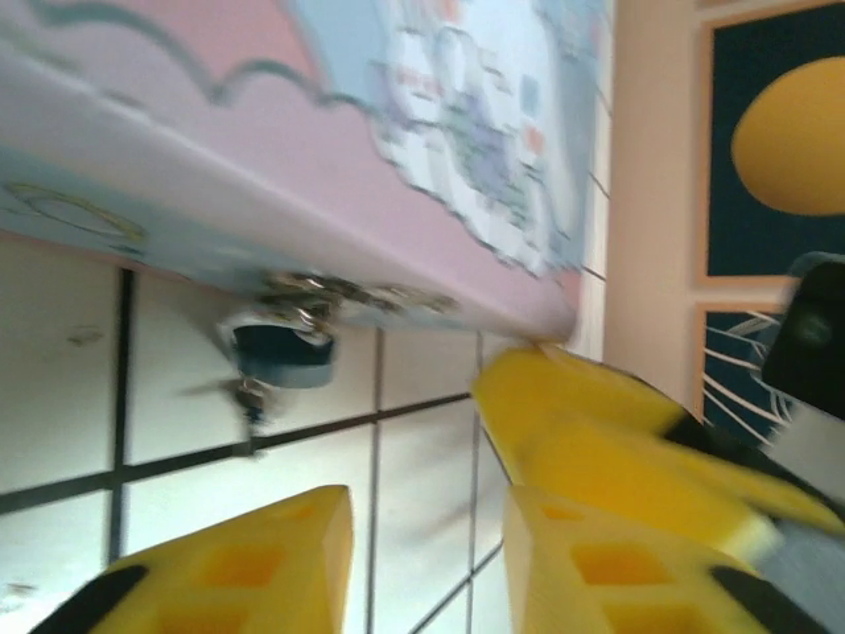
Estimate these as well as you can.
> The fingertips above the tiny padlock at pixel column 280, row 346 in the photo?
No.
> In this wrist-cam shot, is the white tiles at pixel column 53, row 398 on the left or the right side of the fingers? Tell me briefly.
That's left.
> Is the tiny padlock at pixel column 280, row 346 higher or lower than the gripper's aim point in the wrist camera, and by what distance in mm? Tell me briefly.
That's 10 mm up, gripper frame.
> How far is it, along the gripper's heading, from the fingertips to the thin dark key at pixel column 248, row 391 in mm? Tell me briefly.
About 48 mm, forward only.
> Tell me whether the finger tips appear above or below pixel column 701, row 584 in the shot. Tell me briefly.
The finger tips appear above pixel column 701, row 584 in the shot.
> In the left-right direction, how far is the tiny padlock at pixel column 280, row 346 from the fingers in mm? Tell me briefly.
Best guess: 36 mm left.
